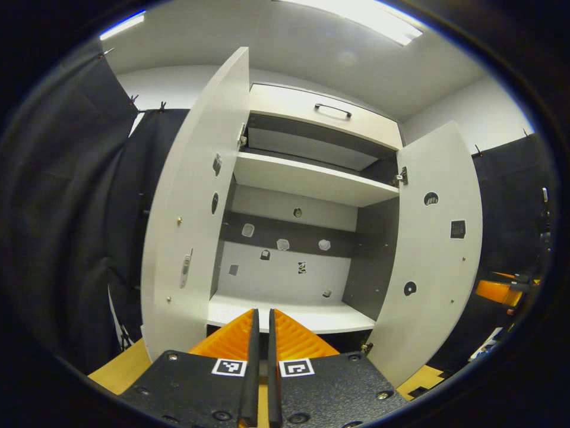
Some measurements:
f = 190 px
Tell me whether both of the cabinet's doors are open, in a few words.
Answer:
Yes, both are open.
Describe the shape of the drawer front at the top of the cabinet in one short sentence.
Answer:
The drawer front is a long, wide rectangle.
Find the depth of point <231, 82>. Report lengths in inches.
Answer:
Looks like 8.4 in.
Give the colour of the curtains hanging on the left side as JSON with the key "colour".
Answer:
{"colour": "black"}
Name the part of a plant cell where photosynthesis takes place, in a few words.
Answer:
The chloroplast
